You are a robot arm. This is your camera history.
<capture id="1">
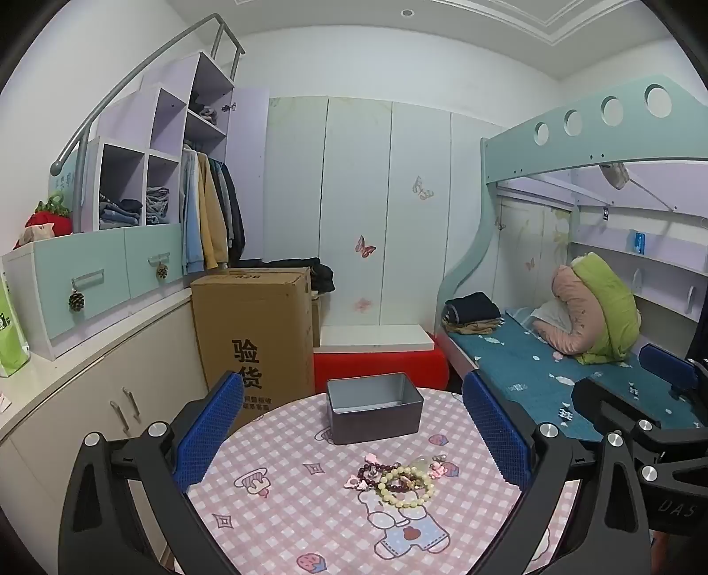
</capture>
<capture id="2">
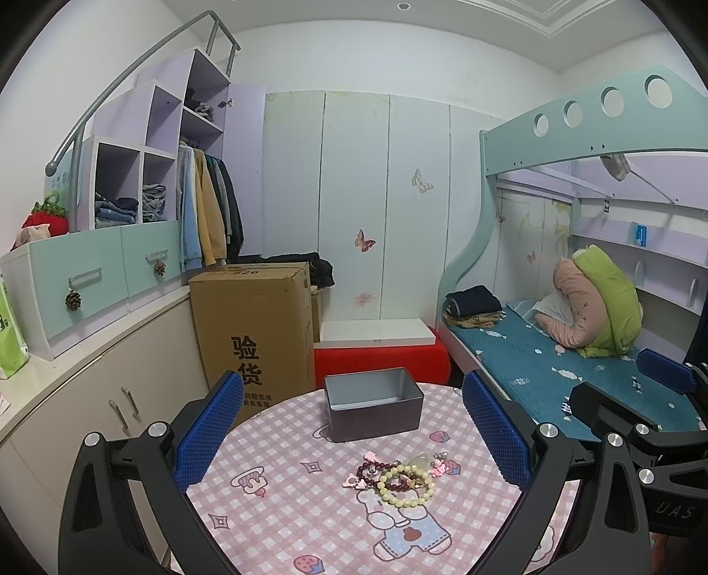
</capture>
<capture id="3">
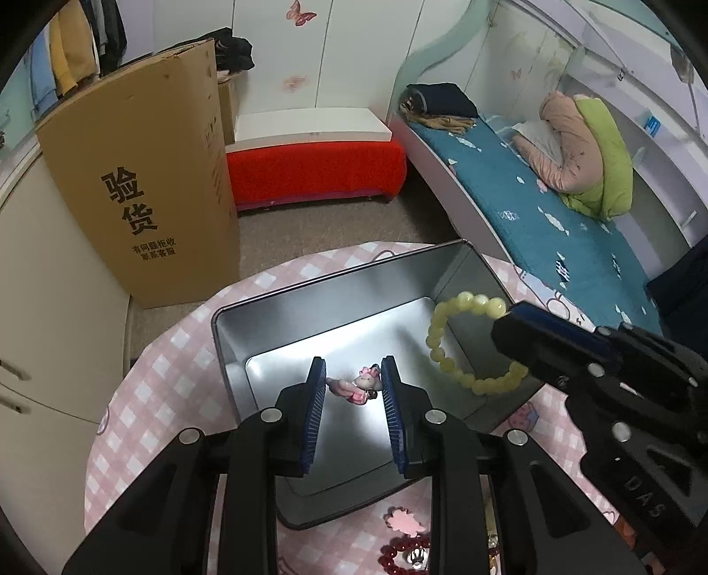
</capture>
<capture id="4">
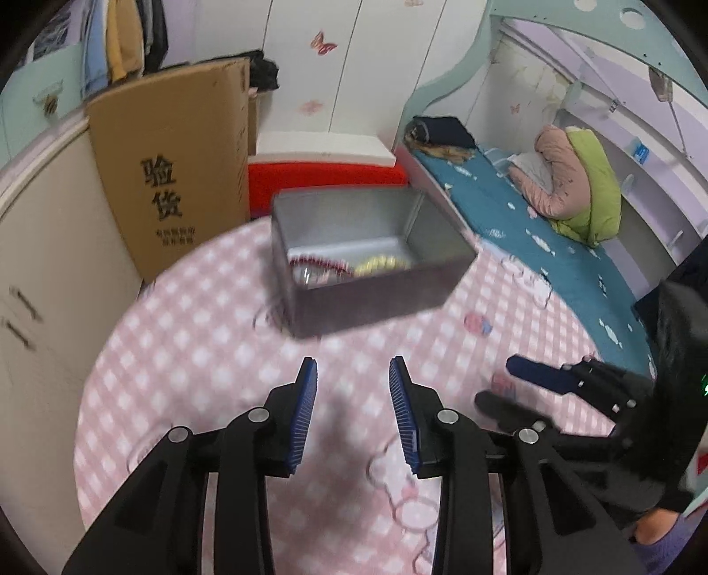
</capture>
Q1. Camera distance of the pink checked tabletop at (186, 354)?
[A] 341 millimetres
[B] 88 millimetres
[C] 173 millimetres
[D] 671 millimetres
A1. C

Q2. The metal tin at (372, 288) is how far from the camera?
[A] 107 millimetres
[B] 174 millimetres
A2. B

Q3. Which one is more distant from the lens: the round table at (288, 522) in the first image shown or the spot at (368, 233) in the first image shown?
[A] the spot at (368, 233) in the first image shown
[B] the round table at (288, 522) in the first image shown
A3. A

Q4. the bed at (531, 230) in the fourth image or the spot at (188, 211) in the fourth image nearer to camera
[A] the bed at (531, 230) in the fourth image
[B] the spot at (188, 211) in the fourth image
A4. B

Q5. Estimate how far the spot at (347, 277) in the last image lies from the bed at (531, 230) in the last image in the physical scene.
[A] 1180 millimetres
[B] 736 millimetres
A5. A

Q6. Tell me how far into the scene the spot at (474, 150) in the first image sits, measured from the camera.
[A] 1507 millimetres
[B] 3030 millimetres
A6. A

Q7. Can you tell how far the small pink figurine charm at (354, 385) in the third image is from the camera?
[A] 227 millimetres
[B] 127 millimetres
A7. B

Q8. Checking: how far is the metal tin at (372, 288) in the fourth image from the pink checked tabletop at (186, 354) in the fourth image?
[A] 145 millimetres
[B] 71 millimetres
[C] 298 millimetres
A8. A

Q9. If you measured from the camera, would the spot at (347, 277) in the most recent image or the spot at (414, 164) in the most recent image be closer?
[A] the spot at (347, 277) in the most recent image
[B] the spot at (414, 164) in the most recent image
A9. A

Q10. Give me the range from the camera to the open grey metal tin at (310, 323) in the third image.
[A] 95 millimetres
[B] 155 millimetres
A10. B

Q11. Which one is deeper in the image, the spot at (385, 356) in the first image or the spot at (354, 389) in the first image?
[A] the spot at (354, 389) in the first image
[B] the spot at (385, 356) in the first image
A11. B

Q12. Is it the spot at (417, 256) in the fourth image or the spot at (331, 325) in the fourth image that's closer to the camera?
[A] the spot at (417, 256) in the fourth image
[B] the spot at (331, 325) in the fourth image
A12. B

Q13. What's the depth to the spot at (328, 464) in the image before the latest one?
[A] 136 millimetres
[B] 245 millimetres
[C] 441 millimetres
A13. A

